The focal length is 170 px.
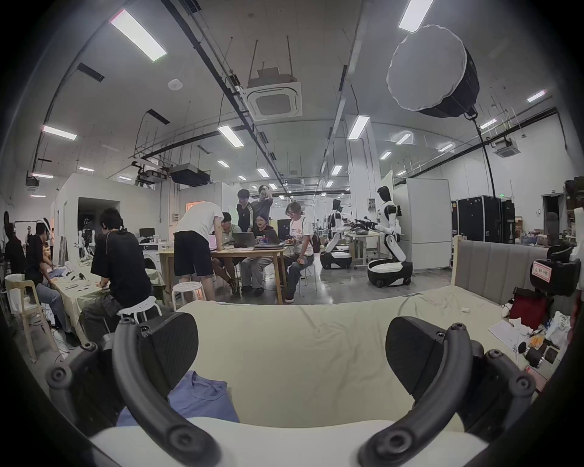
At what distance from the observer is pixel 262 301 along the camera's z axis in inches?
85.38

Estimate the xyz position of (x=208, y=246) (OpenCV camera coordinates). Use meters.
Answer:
(-0.882, 0.135, 1.681)

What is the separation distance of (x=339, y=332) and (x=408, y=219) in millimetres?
2974

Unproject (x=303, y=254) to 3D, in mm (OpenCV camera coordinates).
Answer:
(139, 270, 2234)

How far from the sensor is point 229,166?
25.128 feet

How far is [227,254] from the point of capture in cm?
178.6

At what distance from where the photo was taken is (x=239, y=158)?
750.5cm

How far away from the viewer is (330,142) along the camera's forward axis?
5.990 metres

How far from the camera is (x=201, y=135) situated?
12.912 feet

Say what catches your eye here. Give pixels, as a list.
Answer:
- crumpled blue short-sleeved shirt (202, 398)
- red bag (528, 309)

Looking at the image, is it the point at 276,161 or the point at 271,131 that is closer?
the point at 271,131

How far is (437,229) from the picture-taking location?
251.1cm

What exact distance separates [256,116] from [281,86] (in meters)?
0.964

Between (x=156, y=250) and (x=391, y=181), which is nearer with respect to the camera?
(x=156, y=250)

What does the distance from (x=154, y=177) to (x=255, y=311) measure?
7314 mm

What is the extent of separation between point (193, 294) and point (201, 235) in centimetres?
60.4

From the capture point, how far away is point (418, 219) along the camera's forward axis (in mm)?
2624

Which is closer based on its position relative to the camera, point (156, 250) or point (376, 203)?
point (156, 250)
